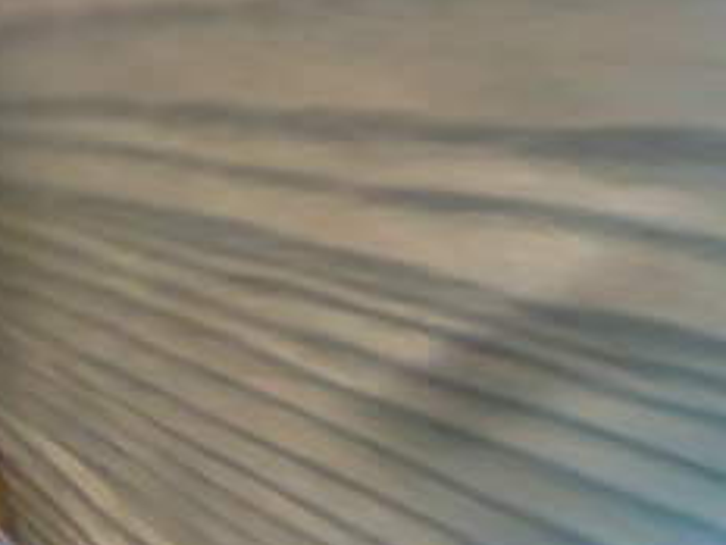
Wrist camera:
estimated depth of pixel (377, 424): 14.2 centimeters.
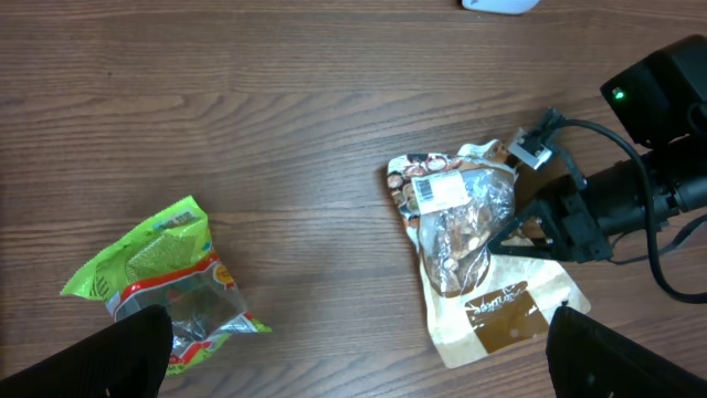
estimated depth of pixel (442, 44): 41.1 centimeters.
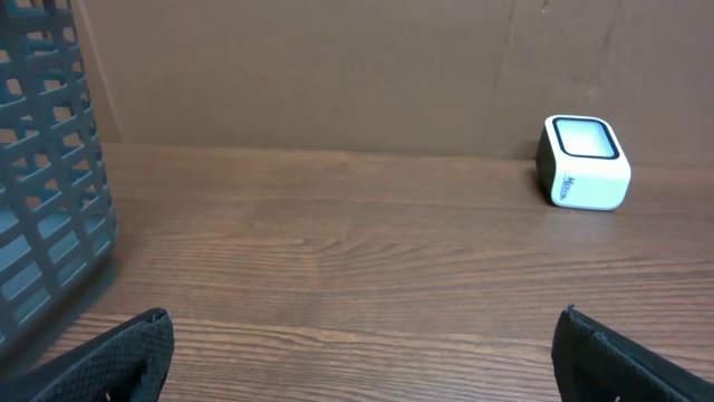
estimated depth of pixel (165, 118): 63.2 centimeters.
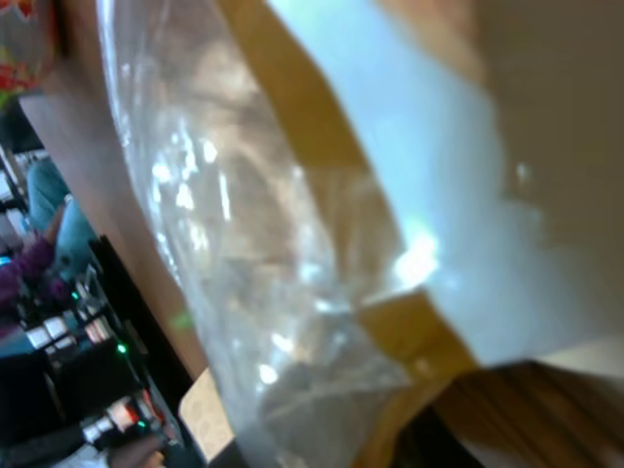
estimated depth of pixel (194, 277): 13.2 centimeters.
